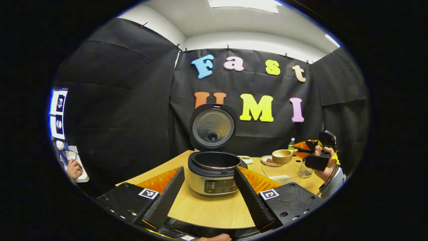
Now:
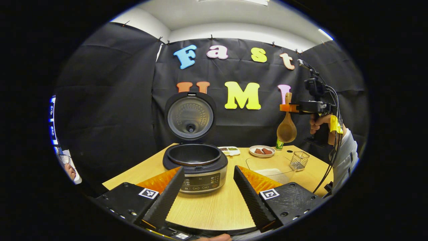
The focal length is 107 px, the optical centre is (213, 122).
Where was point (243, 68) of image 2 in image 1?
[258, 81]
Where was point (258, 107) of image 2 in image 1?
[271, 119]
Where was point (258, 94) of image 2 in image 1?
[271, 106]
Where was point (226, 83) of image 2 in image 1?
[241, 95]
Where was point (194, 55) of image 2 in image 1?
[211, 65]
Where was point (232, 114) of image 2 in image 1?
[246, 126]
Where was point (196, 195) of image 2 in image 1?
[216, 197]
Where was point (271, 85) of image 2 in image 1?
[283, 98]
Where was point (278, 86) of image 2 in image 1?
[290, 99]
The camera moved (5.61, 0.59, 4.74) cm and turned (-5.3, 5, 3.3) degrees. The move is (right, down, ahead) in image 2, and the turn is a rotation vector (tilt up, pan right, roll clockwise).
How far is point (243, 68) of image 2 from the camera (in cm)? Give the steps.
Same point in image 1: (258, 81)
Lens distortion: too large to triangulate
Depth ≈ 89.5 cm
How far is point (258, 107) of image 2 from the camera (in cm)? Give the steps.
Same point in image 1: (271, 119)
Lens distortion: too large to triangulate
Depth ≈ 92.1 cm
